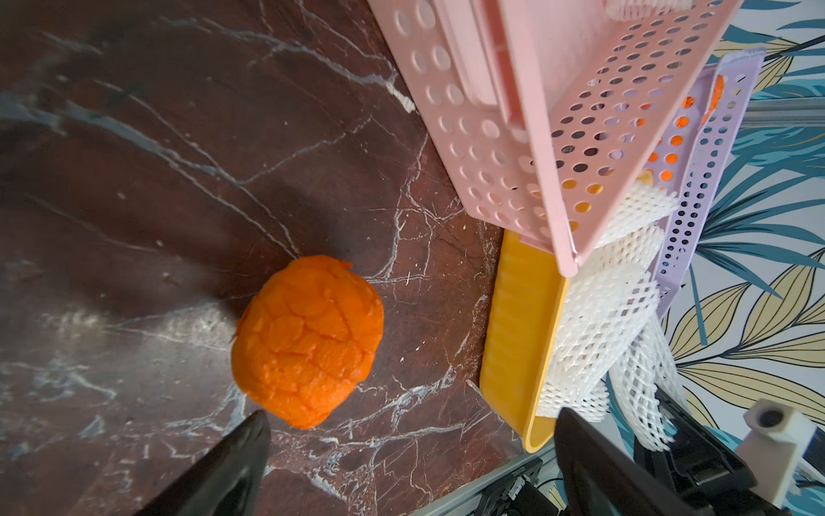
Calculate the tool-frame translation, excluding approach, that aligns the gripper with the bare orange. Measure in inches.

left: 1.4 in / up: 0.7 in

If the hand keeps moving straight where it points, how far until the fingertips are level with the bare orange in inches?

0.6 in

